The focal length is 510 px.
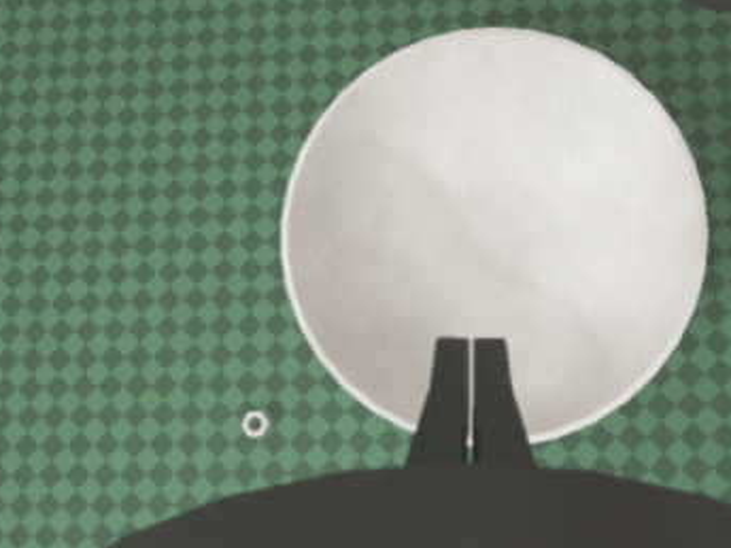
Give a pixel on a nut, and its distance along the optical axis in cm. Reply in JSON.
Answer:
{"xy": [264, 423], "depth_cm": 30.1}

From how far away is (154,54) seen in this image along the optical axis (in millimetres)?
356

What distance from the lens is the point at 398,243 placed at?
29.0cm

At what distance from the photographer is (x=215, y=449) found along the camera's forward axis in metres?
0.315

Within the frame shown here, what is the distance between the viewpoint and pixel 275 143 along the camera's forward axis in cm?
32.6

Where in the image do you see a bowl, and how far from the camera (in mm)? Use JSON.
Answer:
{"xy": [496, 226], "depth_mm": 278}

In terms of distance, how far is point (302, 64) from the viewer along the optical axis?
327 millimetres

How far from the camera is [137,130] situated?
1.159ft

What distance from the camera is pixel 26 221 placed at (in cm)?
36.7
